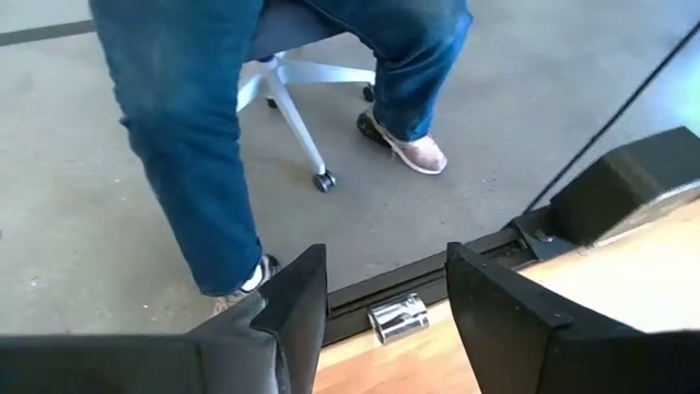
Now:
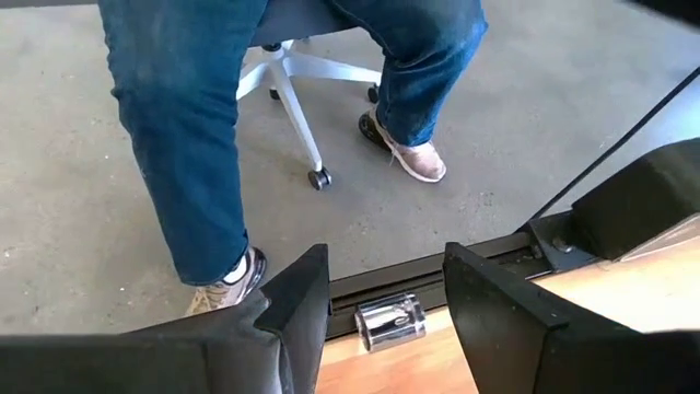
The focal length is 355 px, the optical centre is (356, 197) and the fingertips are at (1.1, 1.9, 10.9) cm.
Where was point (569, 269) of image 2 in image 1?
[551, 257]
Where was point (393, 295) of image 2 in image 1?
[400, 294]
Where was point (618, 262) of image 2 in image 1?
[592, 247]
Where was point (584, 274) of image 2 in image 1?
[564, 260]
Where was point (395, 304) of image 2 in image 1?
[401, 302]
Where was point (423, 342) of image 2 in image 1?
[428, 332]
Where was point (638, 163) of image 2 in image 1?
[600, 162]
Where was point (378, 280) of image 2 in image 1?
[388, 282]
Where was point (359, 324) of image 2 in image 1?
[372, 321]
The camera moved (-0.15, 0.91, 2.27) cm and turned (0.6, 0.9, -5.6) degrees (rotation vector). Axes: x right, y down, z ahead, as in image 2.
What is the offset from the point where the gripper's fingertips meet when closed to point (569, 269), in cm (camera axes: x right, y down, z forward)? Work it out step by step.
Match in image 1: (551, 257)
Lens distortion: small
Corrected for the turn = (551, 257) rotated by (-0.6, -0.9, 5.6) degrees = (537, 279)
Parallax in x = 537 − 569 = -32 px
Pixels from centre = 537 − 356 = 181 px
Depth = (focal length × move right − pixels from centre × move ahead) / parallax = (355 × (-0.15) − 181 × 2.27) / (-32) = (-53.25 − 410.87) / (-32) = -464.12 / (-32) = 14.5 cm
Right of the camera = (x − centre x) × depth / focal length = (569 − 356) × 14.5 / 355 = 8.7 cm
Down from the camera = (y − centre y) × depth / focal length = (269 − 197) × 14.5 / 355 = 2.9 cm
From the fingertips = (right, down, depth) − fingertips = (8.7, 2.9, 14.5) − (1.1, 1.9, 10.9) = (7.6, 1.0, 3.6) cm
Between the fingers? no
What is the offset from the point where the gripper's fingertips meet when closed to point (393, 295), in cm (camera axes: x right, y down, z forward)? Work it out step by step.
Match in image 1: (400, 294)
Lens distortion: small
Corrected for the turn = (400, 294) rotated by (-0.6, -0.9, 5.6) degrees = (385, 301)
Parallax in x = 385 − 393 = -8 px, too small to triangulate
Depth by eye ≈ 13.6 cm
Right of the camera = (x − centre x) × depth / focal length = (393 − 356) × 13.6 / 355 = 1.4 cm
Down from the camera = (y − centre y) × depth / focal length = (295 − 197) × 13.6 / 355 = 3.8 cm
From the fingertips = (right, down, depth) − fingertips = (1.4, 3.8, 13.6) − (1.1, 1.9, 10.9) = (0.3, 1.9, 2.7) cm
Between the fingers? no
